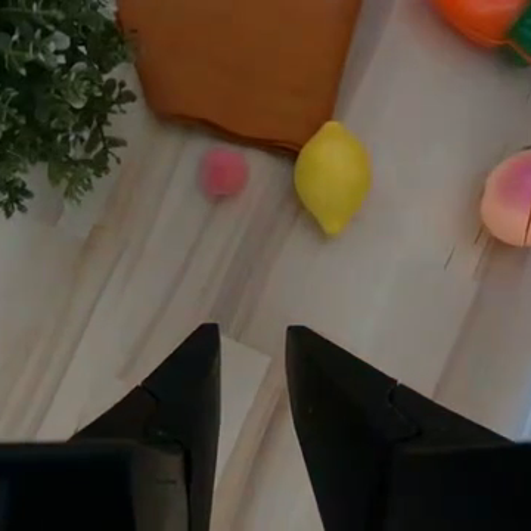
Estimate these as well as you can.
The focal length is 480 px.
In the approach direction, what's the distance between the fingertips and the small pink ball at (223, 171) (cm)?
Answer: 19.3
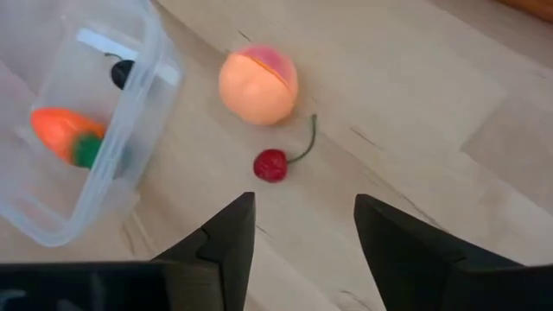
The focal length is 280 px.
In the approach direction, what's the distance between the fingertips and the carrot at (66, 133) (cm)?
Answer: 10.5
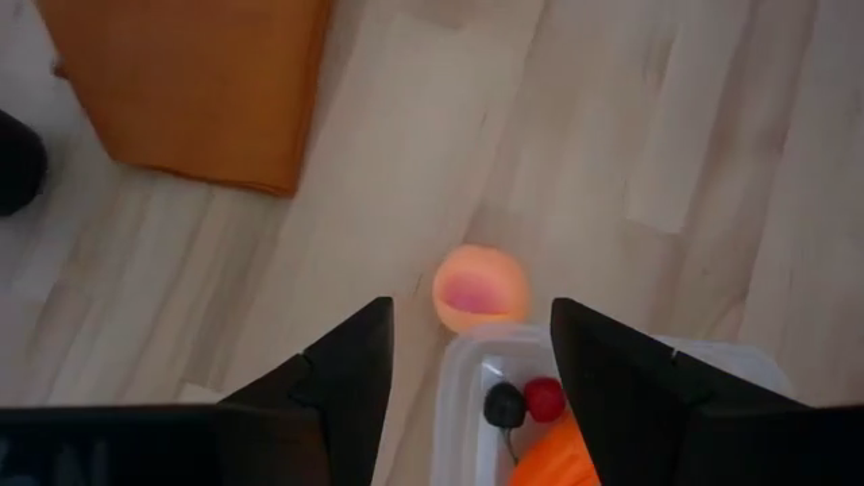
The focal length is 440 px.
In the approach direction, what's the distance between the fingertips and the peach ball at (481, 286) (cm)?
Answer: 11.0
